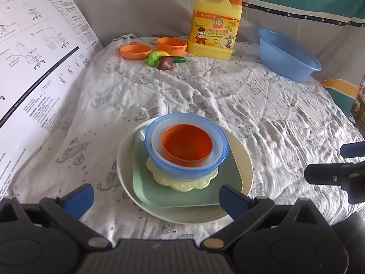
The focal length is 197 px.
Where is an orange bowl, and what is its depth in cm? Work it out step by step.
Location: (187, 146)
Edge pixels: (160, 141), (211, 150)
Span in the image = √((211 − 160)² + (150 − 141)²) = 52 px
True span ≈ 6.6 cm
Depth = focal length × true span ÷ span in the image = 197 × 6.6 ÷ 52 = 25.0 cm
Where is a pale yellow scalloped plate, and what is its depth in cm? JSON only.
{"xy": [181, 183], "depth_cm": 23.7}
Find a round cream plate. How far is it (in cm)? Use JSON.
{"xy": [246, 164], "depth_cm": 25.8}
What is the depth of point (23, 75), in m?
0.32
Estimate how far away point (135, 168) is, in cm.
25.1
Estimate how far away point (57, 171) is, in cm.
26.4
